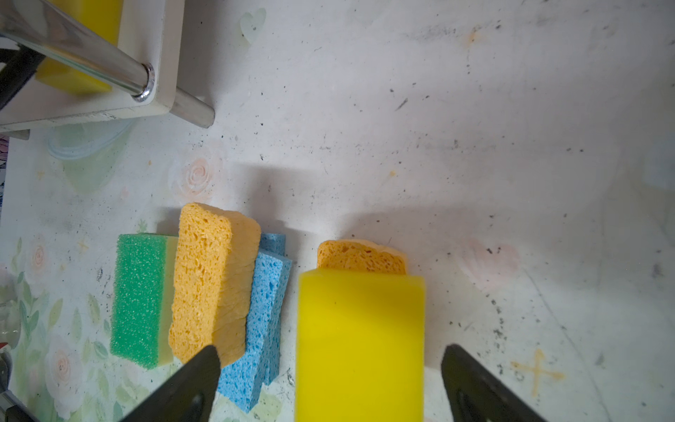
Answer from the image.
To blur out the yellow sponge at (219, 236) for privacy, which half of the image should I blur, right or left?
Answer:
Left.
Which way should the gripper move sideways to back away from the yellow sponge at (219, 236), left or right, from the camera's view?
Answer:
Right.
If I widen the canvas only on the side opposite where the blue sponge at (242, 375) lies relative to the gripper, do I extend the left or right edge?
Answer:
Right.
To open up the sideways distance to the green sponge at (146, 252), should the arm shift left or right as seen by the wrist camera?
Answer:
Right.
